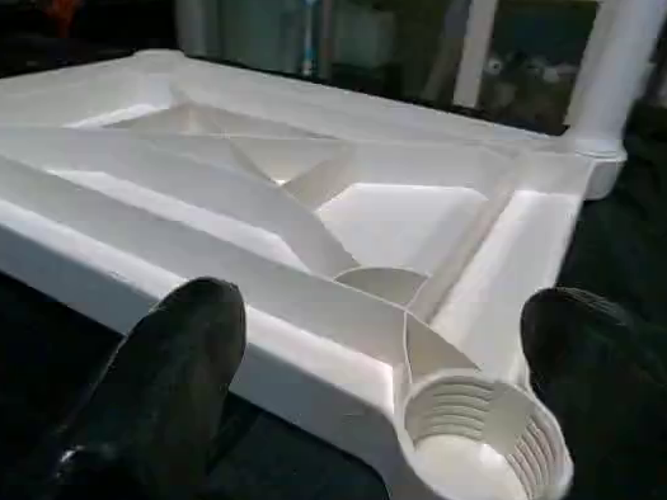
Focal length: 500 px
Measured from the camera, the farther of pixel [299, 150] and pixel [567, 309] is pixel [299, 150].
